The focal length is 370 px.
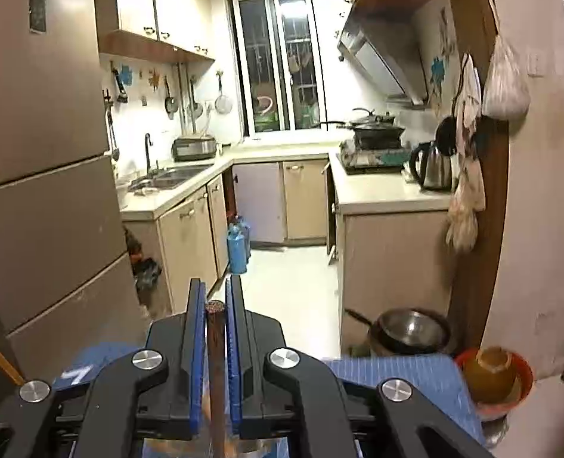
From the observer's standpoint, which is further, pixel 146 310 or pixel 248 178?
pixel 248 178

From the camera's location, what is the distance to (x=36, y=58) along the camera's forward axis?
0.702 m

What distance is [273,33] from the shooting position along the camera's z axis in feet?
9.957

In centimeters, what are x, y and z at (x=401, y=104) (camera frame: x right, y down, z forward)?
(79.6, -76.7, 218.6)

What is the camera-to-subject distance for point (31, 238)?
74.4cm

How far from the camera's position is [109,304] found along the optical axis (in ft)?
3.478

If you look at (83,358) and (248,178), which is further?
(248,178)

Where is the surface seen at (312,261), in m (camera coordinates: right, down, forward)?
(0.239, 0.250, 2.822)

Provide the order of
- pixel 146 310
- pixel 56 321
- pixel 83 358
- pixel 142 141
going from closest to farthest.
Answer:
pixel 83 358
pixel 56 321
pixel 146 310
pixel 142 141

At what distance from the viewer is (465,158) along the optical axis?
1.173 metres

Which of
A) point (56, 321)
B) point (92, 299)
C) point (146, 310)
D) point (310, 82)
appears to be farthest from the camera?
point (310, 82)

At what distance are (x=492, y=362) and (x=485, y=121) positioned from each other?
2.701 ft

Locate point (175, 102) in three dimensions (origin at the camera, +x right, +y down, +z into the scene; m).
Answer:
(-0.905, -1.092, 2.950)

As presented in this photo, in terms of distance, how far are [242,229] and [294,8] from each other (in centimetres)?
206.8

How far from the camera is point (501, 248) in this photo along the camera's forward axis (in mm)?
1128

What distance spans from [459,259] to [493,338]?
0.374m

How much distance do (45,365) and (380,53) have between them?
1984 mm

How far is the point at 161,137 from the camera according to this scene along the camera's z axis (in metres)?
2.775

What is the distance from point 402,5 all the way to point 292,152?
1.527 meters

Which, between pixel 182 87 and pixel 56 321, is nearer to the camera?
pixel 56 321

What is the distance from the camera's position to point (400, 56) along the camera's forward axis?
175.4 cm

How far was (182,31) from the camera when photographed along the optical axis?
7.286 ft

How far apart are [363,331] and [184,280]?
0.941 m
